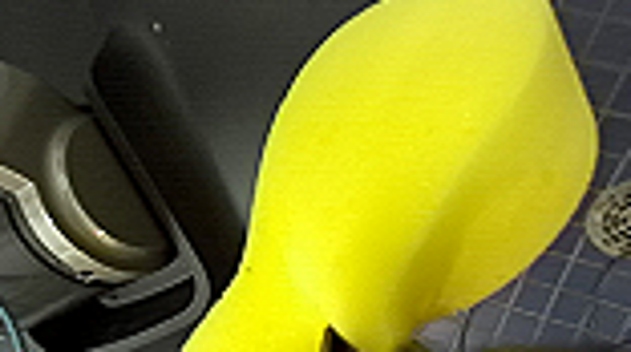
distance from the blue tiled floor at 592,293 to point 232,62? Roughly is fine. 577 mm
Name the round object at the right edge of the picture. A drain cover
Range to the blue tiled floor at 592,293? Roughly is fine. 512 mm
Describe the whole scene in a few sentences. A large, smooth, bright yellow object with a rounded, paddle-like shape fills the middle of the view. To its left is a dark grey or black object with a raised edge and a rounded, metallic-looking part. To its right is a dark bluish surface of small square tiles with a round, patterned grate partly in view.
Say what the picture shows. The picture shows a close view of a smooth yellow object between dark equipment and a small-tiled floor.
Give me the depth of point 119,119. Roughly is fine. 228 mm
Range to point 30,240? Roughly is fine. 193 mm
